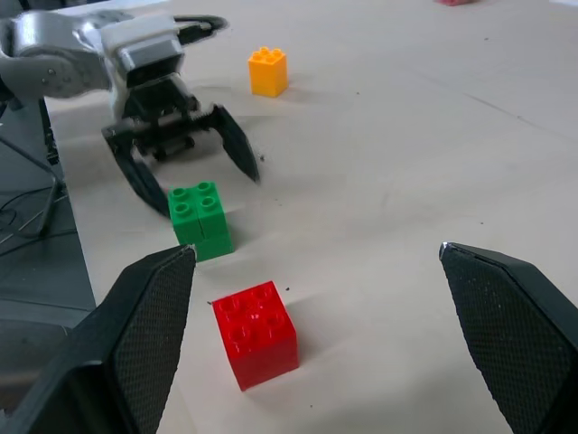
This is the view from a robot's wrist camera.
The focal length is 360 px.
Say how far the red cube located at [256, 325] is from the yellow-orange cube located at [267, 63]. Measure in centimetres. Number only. 28.5
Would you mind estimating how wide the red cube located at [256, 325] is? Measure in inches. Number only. 1.1
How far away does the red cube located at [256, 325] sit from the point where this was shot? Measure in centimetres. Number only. 15.2
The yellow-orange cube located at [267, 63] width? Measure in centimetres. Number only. 3.9
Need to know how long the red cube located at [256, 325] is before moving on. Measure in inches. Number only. 1.7
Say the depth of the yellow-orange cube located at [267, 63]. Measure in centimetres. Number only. 35.7
